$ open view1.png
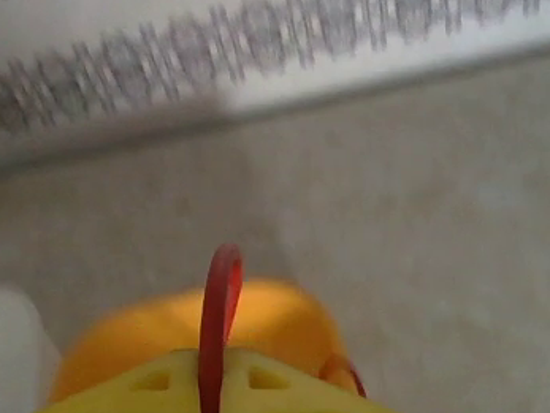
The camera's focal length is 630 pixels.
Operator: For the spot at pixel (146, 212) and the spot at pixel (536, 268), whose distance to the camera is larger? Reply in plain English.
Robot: Looks like the spot at pixel (146, 212).
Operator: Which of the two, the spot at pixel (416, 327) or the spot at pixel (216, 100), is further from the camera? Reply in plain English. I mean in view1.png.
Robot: That would be the spot at pixel (216, 100).
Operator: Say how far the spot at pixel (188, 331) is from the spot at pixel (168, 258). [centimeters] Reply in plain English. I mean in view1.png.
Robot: It's about 9.8 cm.
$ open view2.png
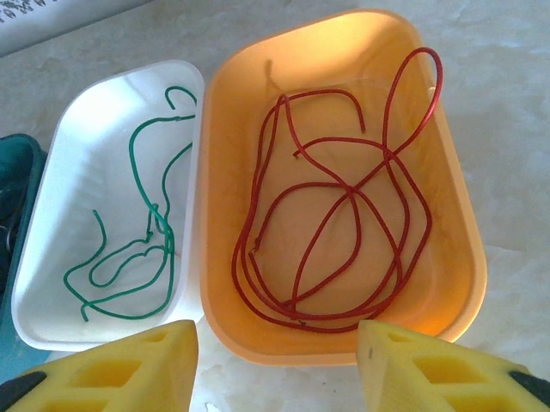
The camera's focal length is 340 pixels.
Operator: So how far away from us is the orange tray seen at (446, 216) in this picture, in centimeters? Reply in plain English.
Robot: The orange tray seen at (446, 216) sits about 21.1 cm away.
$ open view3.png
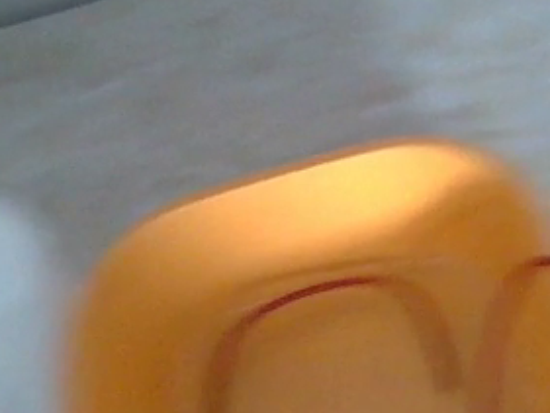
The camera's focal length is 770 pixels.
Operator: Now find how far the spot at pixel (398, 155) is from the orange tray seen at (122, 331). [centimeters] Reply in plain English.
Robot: The distance is about 11.6 cm.
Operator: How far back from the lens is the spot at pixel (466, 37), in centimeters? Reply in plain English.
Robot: Its depth is about 37.1 cm.
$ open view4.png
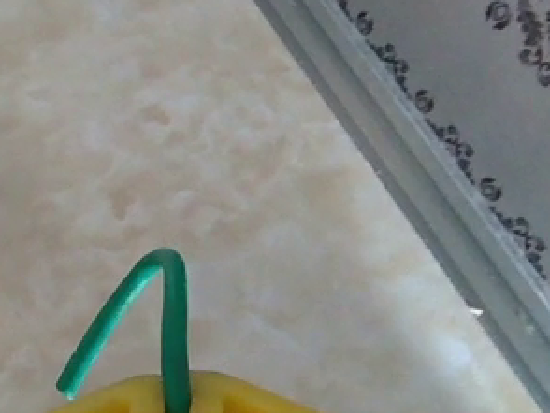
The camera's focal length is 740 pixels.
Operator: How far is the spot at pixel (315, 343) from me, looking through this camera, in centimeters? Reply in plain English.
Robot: 31.9 cm.
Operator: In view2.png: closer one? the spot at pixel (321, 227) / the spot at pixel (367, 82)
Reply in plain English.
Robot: The closer one is the spot at pixel (321, 227).
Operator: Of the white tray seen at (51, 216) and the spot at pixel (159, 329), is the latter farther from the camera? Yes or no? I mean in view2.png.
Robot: no
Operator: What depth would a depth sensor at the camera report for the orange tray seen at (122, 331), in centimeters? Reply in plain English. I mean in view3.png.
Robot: The camera is 27.7 cm from the orange tray seen at (122, 331).
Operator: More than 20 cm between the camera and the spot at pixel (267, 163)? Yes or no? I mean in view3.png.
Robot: yes
